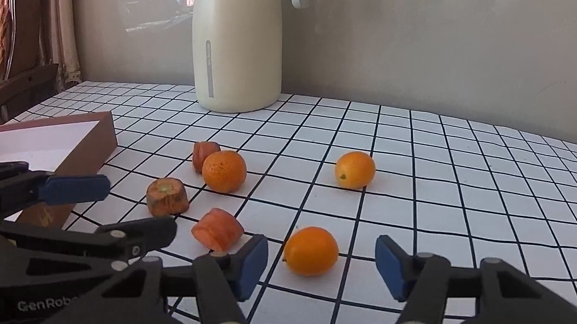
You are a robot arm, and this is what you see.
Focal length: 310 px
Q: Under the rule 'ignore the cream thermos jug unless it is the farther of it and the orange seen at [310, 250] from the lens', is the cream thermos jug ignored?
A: No.
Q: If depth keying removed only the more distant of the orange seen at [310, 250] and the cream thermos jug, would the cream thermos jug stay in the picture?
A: No.
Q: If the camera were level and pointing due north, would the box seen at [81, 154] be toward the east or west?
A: West.
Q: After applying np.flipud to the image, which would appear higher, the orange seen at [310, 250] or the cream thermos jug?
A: The orange.
